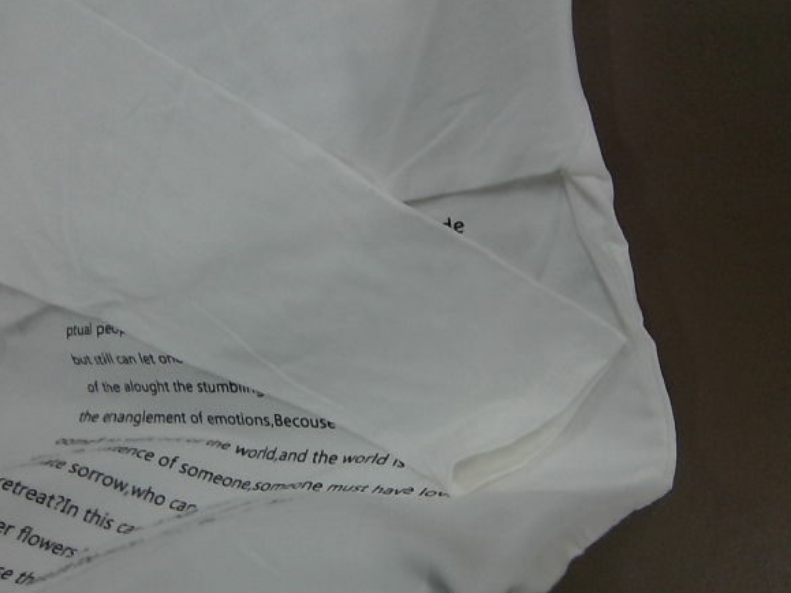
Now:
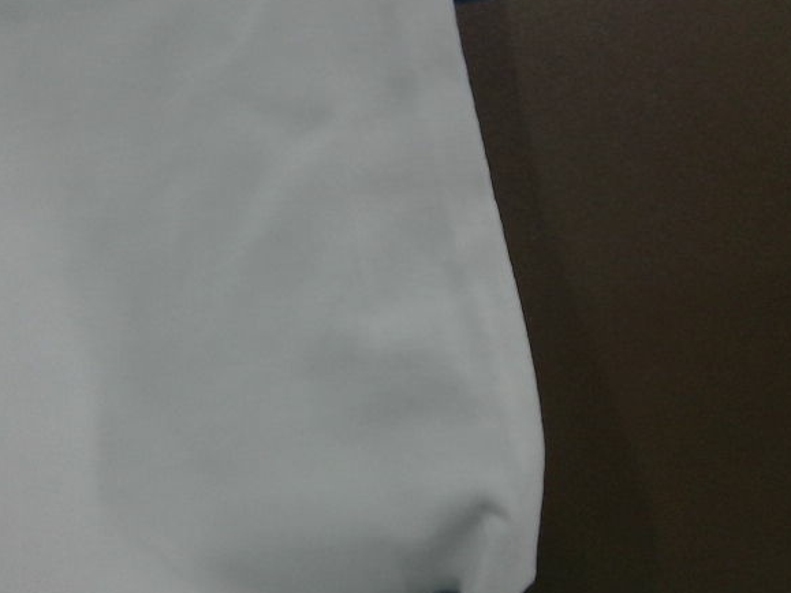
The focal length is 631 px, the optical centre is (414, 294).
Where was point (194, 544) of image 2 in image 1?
[462, 164]
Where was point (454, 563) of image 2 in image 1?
[591, 179]
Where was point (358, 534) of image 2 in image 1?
[544, 159]
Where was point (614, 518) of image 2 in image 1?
[684, 168]
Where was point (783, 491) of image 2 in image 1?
[786, 157]
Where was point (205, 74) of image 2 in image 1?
out of view
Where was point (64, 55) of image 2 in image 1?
out of view
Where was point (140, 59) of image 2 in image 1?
out of view
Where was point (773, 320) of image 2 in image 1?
out of view
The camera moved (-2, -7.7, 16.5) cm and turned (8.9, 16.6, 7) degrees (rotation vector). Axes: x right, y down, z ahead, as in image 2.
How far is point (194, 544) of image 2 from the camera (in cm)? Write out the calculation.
Match in image 1: (462, 164)
Lens distortion: small
Without the rotation = (462, 164) rotated by (-8.9, -16.6, -7) degrees = (268, 269)
Parallax in y = 269 - 544 = -275 px
Pixels from centre = 269 - 294 = -25 px
Depth = (focal length · move down - pixels from centre · move ahead) / parallax = (631 · (-7.7) - (-25) · 16.5) / (-275) = (-4858.7 - (-412.5)) / (-275) = -4446.2 / (-275) = 16.2 cm
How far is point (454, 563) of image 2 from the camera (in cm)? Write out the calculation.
Match in image 1: (591, 179)
Lens distortion: small
Without the rotation = (591, 179) rotated by (-8.9, -16.6, -7) degrees = (394, 272)
Parallax in y = 272 - 563 = -291 px
Pixels from centre = 272 - 294 = -22 px
Depth = (focal length · move down - pixels from centre · move ahead) / parallax = (631 · (-7.7) - (-22) · 16.5) / (-291) = (-4858.7 - (-363)) / (-291) = -4495.7 / (-291) = 15.4 cm
